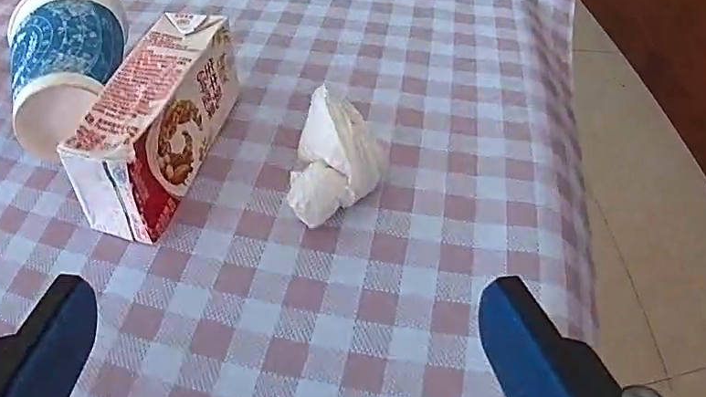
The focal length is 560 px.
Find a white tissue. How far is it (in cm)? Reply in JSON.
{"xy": [342, 153], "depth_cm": 22.8}
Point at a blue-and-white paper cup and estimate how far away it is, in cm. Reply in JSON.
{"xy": [68, 26], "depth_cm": 26.8}
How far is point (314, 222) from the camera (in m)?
0.230
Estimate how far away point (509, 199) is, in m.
0.245
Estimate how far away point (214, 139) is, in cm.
28.1
